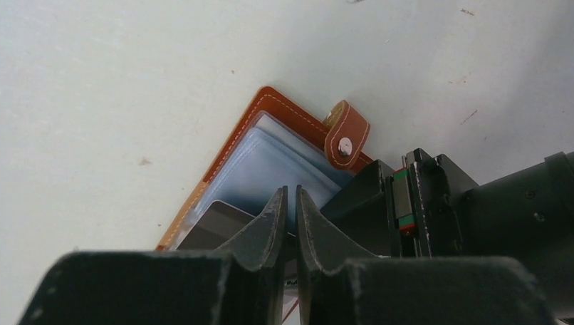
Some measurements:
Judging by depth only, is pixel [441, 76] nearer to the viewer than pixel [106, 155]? no
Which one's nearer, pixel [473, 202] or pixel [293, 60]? pixel [473, 202]
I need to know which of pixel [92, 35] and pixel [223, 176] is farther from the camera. pixel [223, 176]
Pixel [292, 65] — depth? roughly 15.3 cm
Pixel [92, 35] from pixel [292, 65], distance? roughly 8.6 cm
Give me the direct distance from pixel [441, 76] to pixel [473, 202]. roughly 9.1 cm
